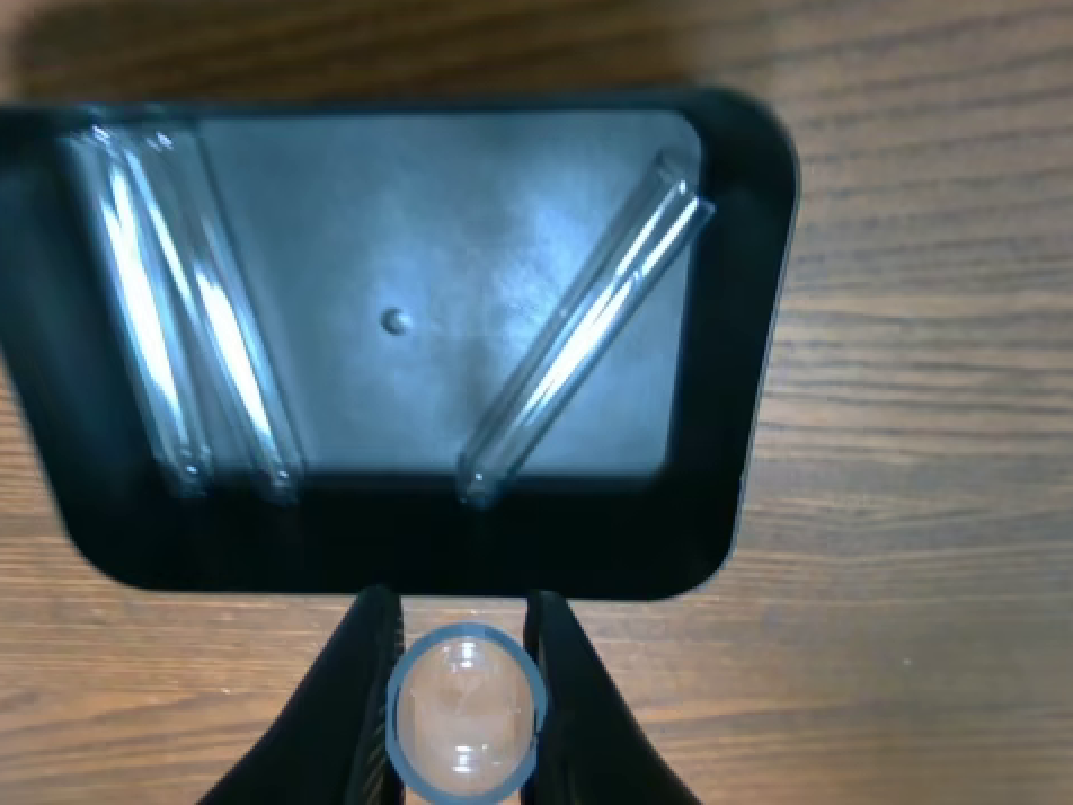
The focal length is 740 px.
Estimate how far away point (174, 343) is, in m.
0.215
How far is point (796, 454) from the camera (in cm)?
22.6
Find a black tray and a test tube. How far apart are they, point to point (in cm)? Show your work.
Black tray: at (589, 535), depth ≈ 22.5 cm
Test tube: at (663, 215), depth ≈ 19.1 cm
Difference across the image ≈ 9.0 cm
Depth difference = 22.5 − 19.1 = 3.4 cm
Straight-line distance = √(difference across the image² + depth difference²) = √(9.0² + 3.4²) = 9.6 cm
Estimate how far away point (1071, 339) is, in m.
0.203
